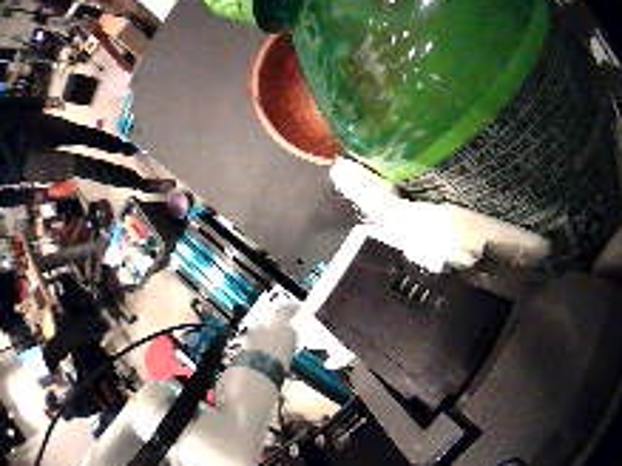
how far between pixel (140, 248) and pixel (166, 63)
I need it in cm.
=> Just about 139.2 centimeters.
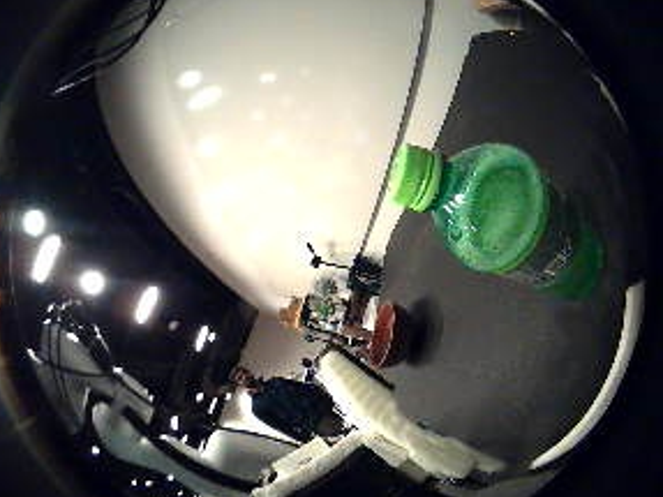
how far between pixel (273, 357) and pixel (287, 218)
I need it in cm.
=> Just about 544.8 centimeters.
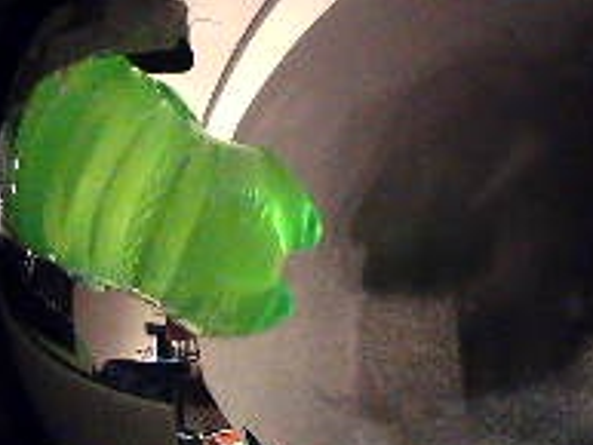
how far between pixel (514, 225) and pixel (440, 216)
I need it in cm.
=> Just about 3.2 centimeters.
